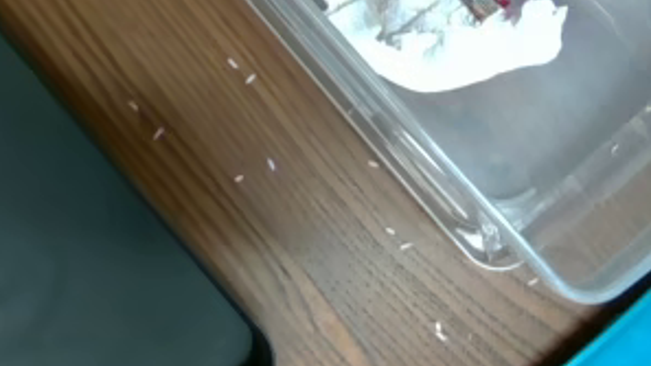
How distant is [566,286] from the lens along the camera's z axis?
28.2 centimetres

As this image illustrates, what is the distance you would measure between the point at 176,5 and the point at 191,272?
5.48 inches

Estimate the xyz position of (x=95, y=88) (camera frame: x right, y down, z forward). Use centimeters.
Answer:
(-12.0, -4.9, 36.1)

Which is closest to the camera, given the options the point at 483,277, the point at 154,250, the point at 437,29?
the point at 437,29

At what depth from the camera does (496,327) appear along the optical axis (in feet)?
1.282

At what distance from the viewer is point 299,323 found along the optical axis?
378 millimetres

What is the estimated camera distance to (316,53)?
1.213 feet

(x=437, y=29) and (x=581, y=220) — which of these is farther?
(x=581, y=220)

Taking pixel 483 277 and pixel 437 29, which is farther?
pixel 483 277

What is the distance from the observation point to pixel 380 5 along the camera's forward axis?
1.130 feet

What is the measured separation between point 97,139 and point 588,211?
261mm

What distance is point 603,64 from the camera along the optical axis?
1.277 feet

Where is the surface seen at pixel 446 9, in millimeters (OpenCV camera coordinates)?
(56, -82, 337)

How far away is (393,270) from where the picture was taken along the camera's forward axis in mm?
383

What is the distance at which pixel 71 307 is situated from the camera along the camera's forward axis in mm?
361

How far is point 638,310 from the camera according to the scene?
1.272ft

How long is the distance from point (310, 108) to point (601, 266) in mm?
160

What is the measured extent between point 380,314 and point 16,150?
0.680ft

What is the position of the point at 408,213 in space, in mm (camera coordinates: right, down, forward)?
(43, 16, 383)

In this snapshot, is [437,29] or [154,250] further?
[154,250]

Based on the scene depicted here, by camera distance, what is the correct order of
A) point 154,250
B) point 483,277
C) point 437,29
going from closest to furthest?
point 437,29 → point 154,250 → point 483,277

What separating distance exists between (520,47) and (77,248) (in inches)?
9.71

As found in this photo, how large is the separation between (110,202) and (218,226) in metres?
0.057
